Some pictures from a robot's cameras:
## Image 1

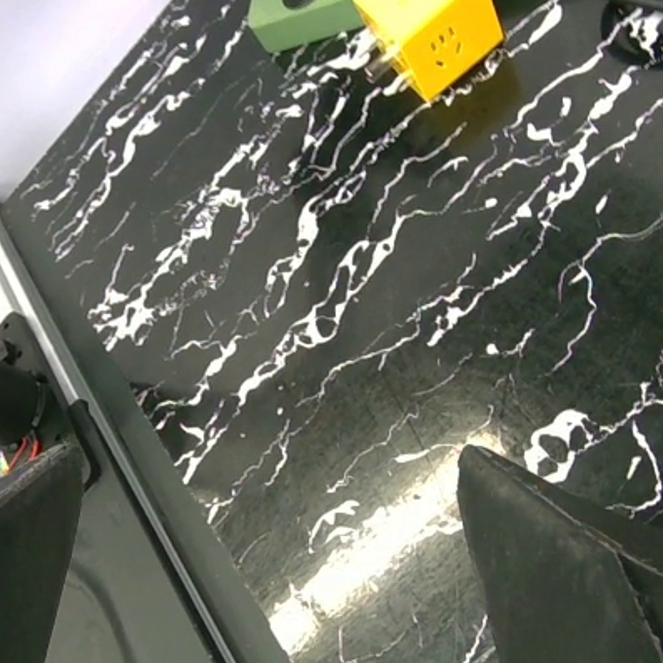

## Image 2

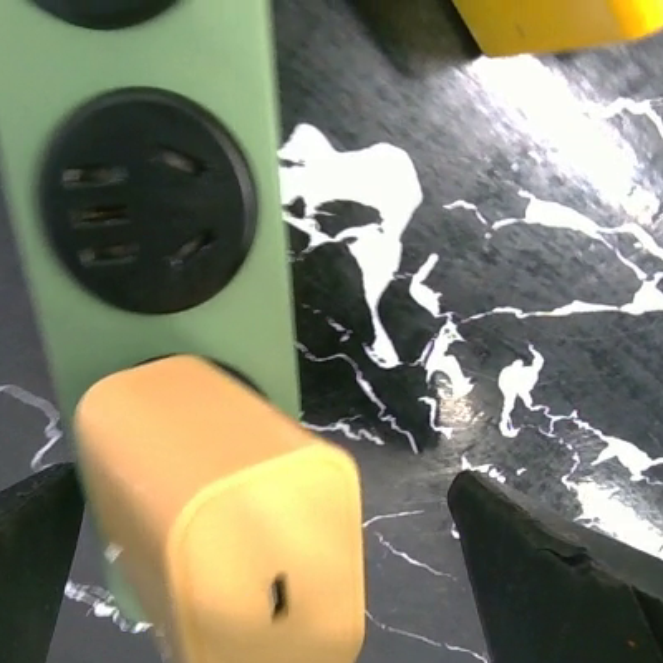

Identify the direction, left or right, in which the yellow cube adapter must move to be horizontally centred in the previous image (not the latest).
left
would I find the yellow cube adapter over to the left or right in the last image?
right
